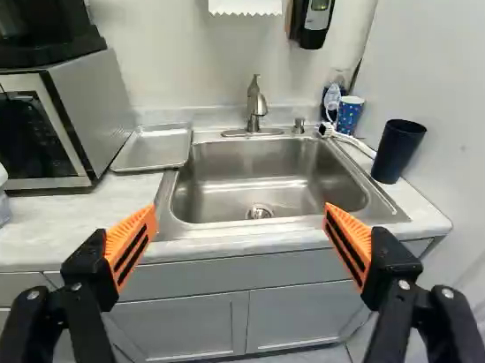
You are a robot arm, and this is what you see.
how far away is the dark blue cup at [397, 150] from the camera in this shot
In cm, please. 55.2
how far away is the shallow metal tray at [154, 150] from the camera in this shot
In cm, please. 76.0
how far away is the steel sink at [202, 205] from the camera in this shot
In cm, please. 80.6
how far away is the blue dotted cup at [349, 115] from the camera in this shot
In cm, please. 79.0
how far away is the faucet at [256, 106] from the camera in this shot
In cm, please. 61.5
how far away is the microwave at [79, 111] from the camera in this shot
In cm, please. 51.4
